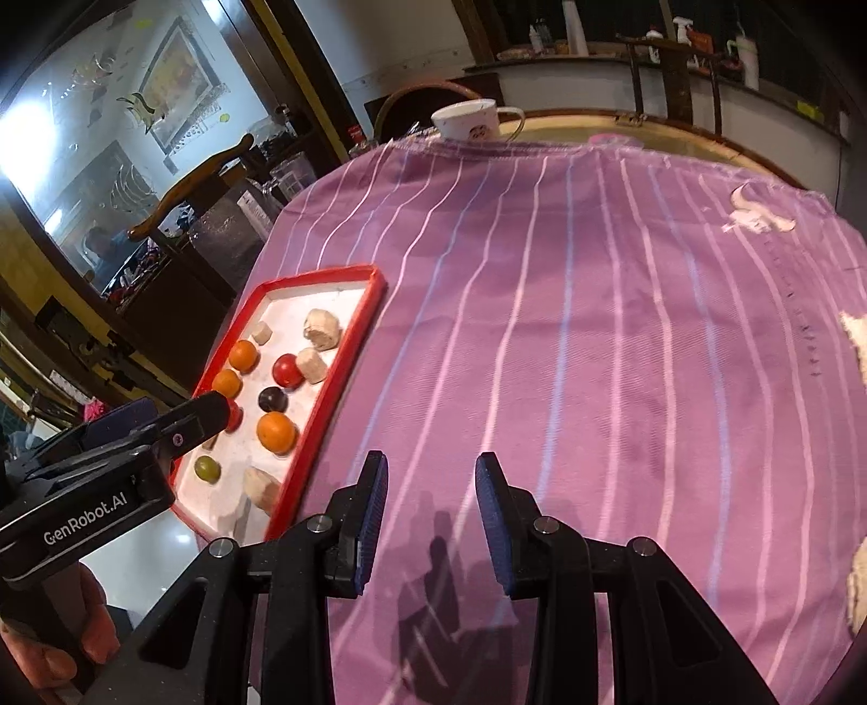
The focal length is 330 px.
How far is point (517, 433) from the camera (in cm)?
21.1
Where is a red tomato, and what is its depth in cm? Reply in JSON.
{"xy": [287, 375], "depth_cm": 28.9}
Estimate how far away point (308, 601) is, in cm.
5.2
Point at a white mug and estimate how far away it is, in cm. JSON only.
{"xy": [471, 121], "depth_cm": 37.7}
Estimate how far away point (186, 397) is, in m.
1.10
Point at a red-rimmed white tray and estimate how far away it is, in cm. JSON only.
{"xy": [215, 510], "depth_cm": 25.4}
